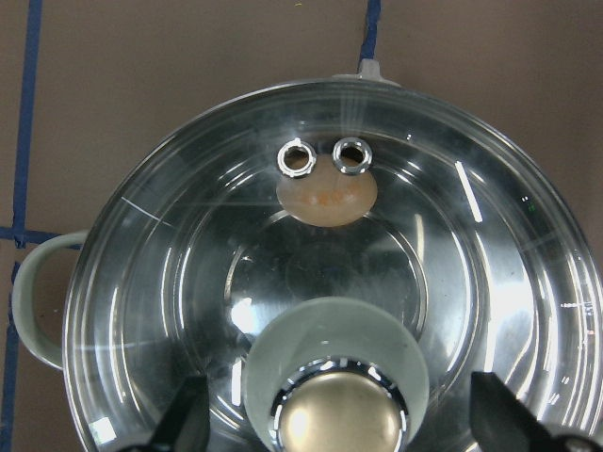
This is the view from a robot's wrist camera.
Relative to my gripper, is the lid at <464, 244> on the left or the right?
right
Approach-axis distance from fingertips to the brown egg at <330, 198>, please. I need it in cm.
roughly 9.7 centimeters
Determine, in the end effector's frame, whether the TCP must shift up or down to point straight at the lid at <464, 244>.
up
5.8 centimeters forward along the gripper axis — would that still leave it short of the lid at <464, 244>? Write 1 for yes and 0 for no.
1
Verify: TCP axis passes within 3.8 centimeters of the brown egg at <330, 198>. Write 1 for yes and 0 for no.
0
